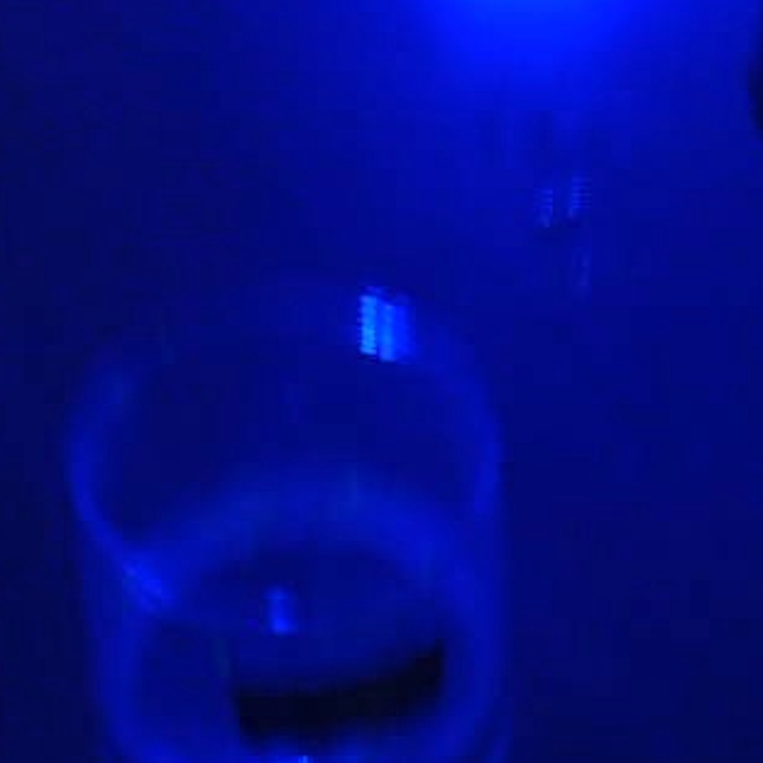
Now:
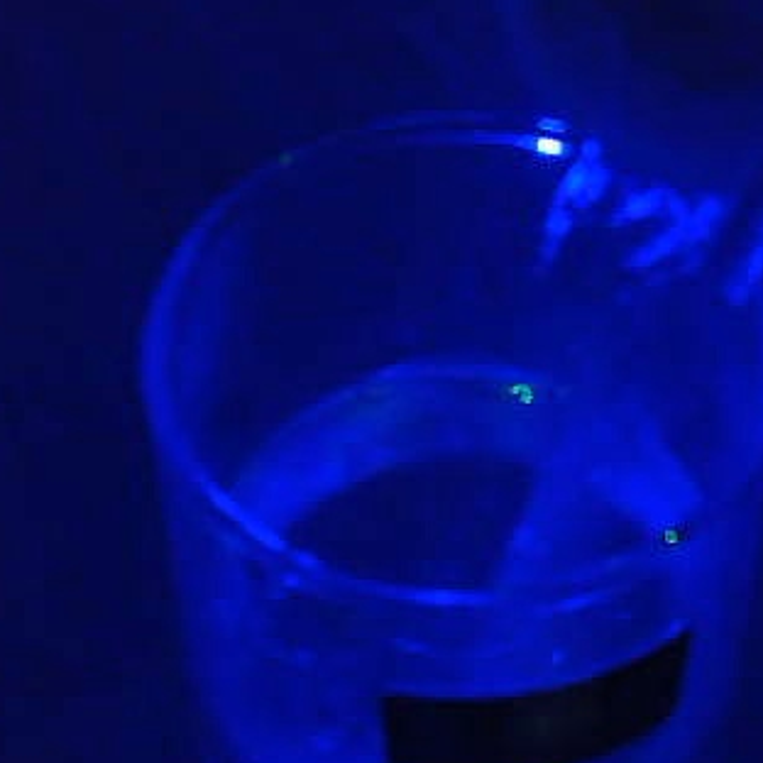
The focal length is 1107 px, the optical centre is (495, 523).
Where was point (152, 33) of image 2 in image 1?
[43, 156]
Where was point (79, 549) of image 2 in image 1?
out of view
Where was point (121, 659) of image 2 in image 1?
[18, 720]
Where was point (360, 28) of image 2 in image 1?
[235, 155]
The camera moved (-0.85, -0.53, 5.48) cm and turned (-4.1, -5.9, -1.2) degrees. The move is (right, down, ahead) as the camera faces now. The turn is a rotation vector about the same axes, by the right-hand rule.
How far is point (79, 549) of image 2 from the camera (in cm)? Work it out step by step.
Same point in image 1: out of view, so can't triangulate
Estimated depth: about 34.8 cm
